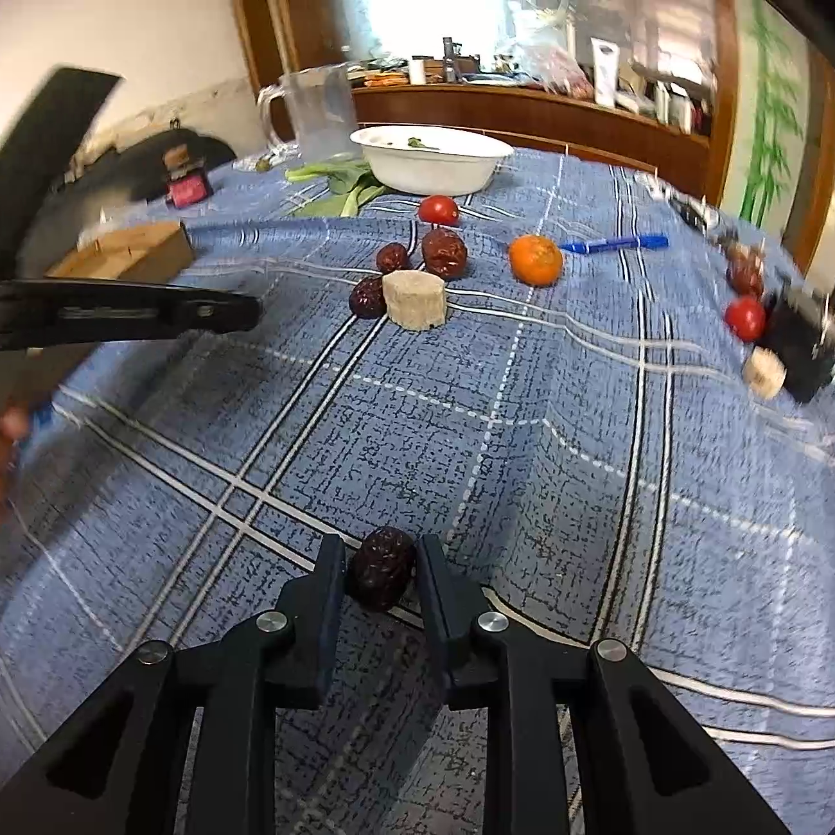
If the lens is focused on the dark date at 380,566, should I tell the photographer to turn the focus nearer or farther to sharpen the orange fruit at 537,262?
farther
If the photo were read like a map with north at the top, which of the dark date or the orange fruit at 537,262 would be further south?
the dark date
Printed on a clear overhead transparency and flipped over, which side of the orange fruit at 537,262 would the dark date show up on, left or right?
right
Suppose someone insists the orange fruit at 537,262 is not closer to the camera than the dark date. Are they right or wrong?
right
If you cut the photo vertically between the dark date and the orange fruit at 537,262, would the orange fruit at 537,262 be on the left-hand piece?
no
